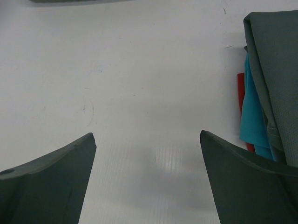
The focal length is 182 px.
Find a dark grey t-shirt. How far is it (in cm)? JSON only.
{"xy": [275, 56], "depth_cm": 16.6}
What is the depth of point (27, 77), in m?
0.340
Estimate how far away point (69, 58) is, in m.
0.331
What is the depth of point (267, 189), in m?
0.065
